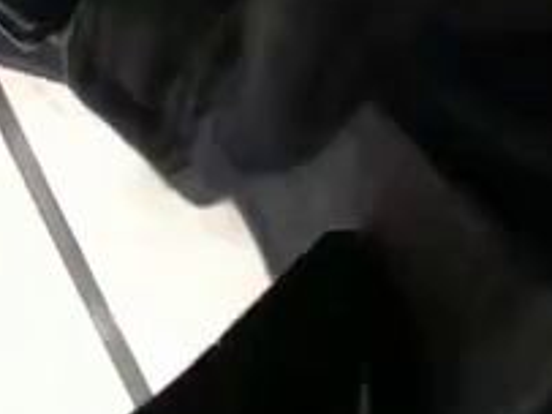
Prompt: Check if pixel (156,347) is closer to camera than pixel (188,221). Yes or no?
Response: yes

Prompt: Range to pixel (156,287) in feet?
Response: ~7.1 ft

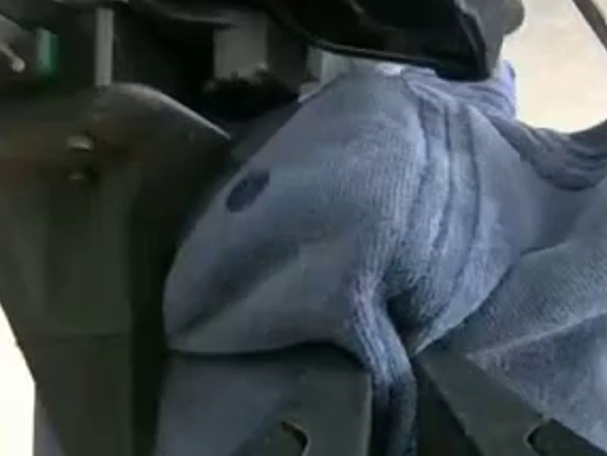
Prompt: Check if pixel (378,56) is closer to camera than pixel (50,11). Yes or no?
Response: no

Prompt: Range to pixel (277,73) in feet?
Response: ~0.5 ft

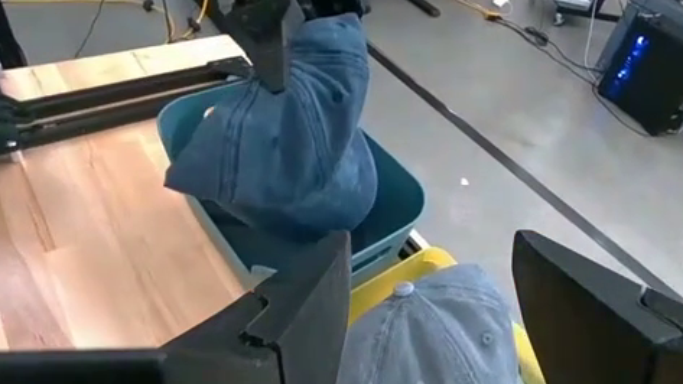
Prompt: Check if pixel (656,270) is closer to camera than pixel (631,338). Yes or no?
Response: no

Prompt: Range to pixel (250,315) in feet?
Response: ~0.2 ft

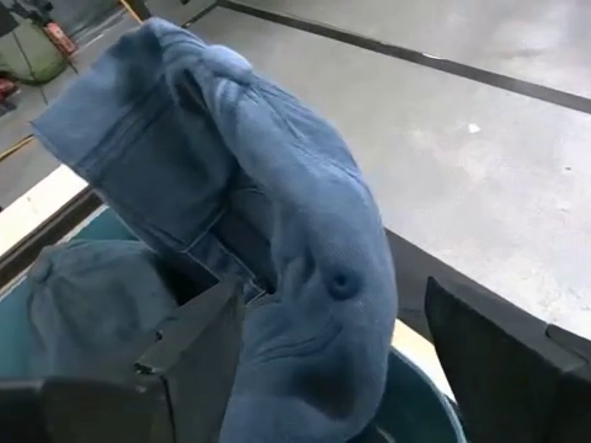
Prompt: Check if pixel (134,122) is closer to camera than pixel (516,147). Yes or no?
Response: yes

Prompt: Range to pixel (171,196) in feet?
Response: ~0.6 ft

